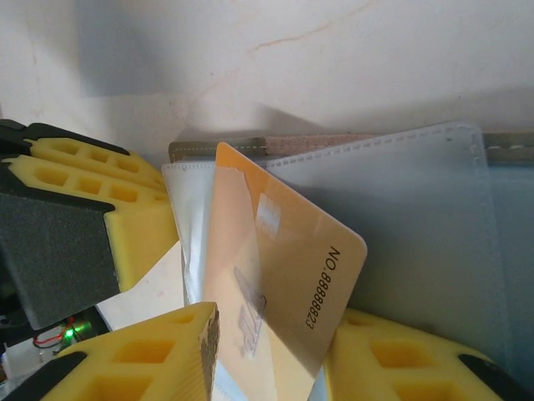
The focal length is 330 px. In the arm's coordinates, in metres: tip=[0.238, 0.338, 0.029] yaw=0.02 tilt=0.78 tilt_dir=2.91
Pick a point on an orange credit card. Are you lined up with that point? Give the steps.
Orange credit card: pixel (284, 263)
Where the gripper would land if lowered straight down: (271, 316)
Error right in the image ~ 0.004 m
Error up in the image ~ 0.018 m
Image right, in the arm's axes = (cos(yaw), sin(yaw)) = (cos(0.02), sin(0.02)) = (1.000, 0.020)
Image up, in the arm's axes = (-sin(yaw), cos(yaw)) = (-0.020, 1.000)
Move = error right * image right + error up * image up = 0.004 * (1.000, 0.020) + 0.018 * (-0.020, 1.000) = (0.004, 0.018) m
Goal = tip + move = (0.238, 0.338) + (0.004, 0.018) = (0.242, 0.356) m
Distance to move = sqrt(0.004**2 + 0.018**2) = 0.018 m
Lined up (within 0.02 m)? 0.018 < 0.02, so yes
